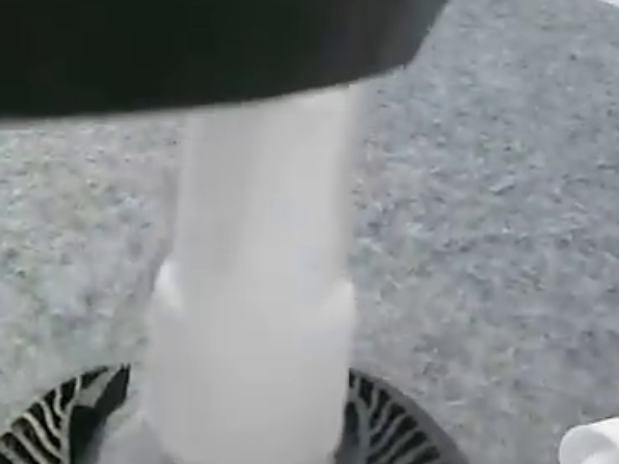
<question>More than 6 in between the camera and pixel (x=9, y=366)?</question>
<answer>Yes.</answer>
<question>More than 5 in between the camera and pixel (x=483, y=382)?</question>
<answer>Yes.</answer>
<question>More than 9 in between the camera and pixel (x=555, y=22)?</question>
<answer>Yes.</answer>
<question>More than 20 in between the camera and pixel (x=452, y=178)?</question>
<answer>No.</answer>
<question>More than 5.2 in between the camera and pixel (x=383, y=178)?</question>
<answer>Yes.</answer>
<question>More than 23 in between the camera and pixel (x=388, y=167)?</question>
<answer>No.</answer>
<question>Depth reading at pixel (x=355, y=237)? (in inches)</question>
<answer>Its depth is about 11.3 in.</answer>
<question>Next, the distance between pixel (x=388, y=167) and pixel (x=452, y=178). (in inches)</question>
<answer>Around 1.0 in.</answer>
